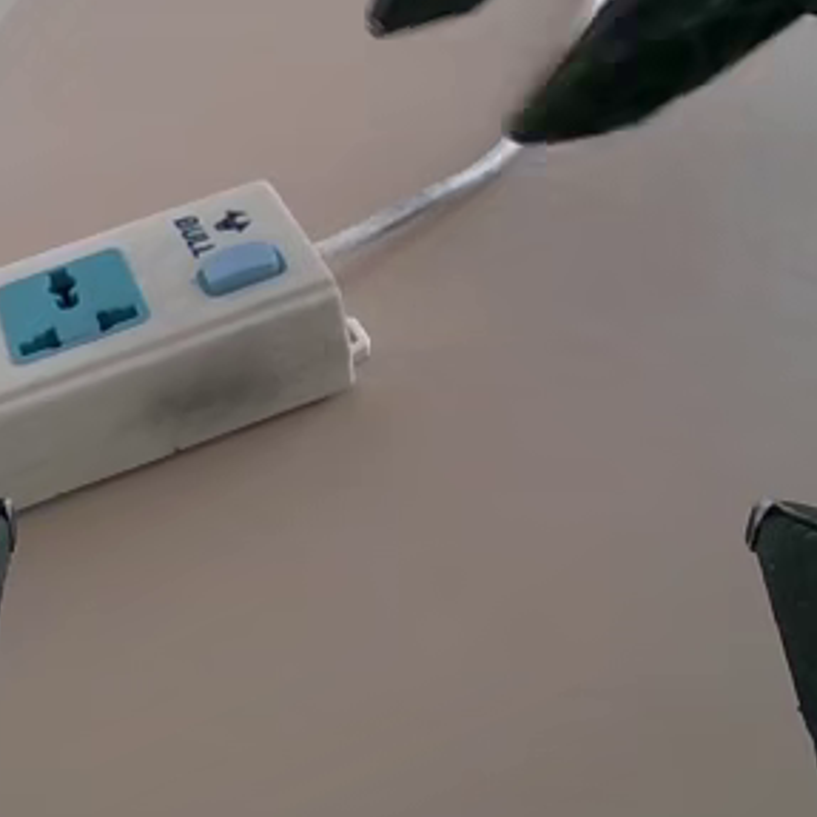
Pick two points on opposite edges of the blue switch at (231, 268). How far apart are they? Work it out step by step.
True span ≈ 2.2 cm
Opposite edges: (197, 280), (281, 252)
Apparent span = sqrt((281 - 197)^2 + (280 - 252)^2) = 89 px
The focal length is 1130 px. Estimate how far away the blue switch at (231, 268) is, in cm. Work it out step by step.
Distance = focal length * true span / apparent span = 1130 * 2.2 / 89 = 27.9 cm
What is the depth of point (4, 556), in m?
0.101
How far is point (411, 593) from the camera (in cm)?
24.8
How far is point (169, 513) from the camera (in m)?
0.278
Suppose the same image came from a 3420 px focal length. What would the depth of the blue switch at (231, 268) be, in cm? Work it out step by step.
Distance = focal length * true span / apparent span = 3420 * 2.2 / 89 = 84.5 cm
